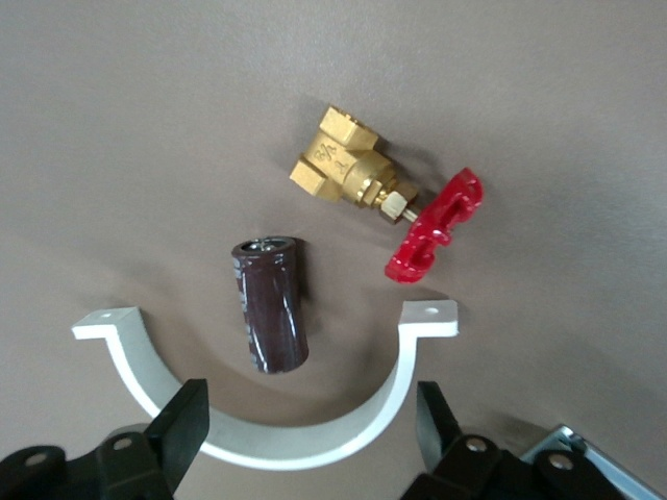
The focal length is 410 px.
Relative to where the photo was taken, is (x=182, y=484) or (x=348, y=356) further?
(x=182, y=484)

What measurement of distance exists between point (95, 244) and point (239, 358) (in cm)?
10.2

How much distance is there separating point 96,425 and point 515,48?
0.323m

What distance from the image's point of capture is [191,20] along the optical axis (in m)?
0.177

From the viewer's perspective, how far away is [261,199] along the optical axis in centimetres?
19.8

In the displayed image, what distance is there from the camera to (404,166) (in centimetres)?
18.1

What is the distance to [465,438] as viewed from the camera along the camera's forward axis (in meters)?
0.112

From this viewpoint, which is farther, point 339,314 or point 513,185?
point 339,314

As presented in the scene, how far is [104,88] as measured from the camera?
0.194m

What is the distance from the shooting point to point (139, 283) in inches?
8.91

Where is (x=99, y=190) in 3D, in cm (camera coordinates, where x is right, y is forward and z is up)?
(-12.5, 21.2, 3.4)

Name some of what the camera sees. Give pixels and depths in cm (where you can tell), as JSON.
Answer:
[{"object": "electrolytic capacitor", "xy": [269, 302], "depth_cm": 18.5}, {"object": "white half-ring clamp", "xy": [282, 443]}, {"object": "red handle", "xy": [424, 239], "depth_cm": 14.3}]

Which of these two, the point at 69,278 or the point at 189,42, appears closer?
the point at 189,42

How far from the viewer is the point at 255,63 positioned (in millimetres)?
178

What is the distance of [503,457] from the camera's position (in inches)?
4.29

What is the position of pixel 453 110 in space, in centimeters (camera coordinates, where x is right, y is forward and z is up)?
(4.9, 17.0, 6.1)

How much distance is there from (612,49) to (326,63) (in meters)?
0.112

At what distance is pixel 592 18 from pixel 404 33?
0.230 feet
